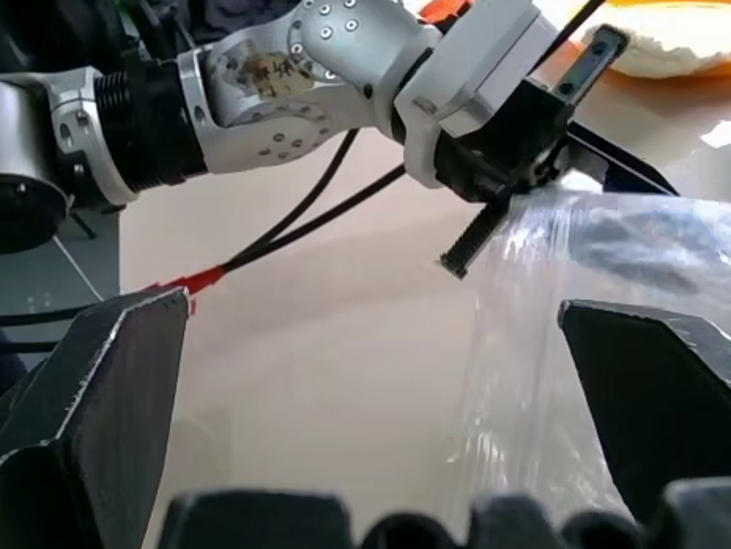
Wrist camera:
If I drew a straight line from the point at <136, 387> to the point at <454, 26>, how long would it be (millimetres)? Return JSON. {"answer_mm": 201}
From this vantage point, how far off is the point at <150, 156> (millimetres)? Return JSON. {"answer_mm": 292}
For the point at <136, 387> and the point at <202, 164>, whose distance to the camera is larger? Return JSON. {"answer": "point at <202, 164>"}
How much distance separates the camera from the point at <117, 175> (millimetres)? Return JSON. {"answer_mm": 293}
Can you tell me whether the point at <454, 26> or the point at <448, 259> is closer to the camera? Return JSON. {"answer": "point at <454, 26>"}
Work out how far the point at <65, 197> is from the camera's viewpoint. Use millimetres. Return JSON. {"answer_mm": 289}
